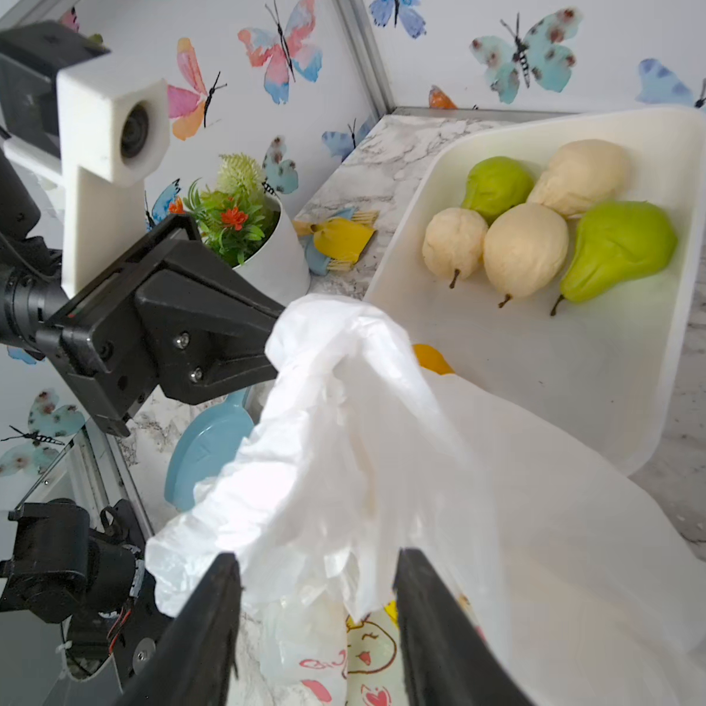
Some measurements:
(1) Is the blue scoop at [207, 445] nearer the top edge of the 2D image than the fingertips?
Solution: yes
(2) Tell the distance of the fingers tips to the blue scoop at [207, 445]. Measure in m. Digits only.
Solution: 0.438
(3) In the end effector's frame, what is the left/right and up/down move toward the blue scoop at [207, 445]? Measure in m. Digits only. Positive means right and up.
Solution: (-0.131, -0.241)
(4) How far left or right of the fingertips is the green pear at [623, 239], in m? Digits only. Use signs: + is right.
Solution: 0.260
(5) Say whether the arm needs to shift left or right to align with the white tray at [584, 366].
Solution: right
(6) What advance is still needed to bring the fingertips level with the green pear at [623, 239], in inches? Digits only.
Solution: 10.7
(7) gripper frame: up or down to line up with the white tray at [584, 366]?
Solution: down
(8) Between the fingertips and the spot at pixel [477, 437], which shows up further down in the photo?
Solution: the fingertips
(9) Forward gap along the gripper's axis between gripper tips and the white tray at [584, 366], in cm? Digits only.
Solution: 24.2
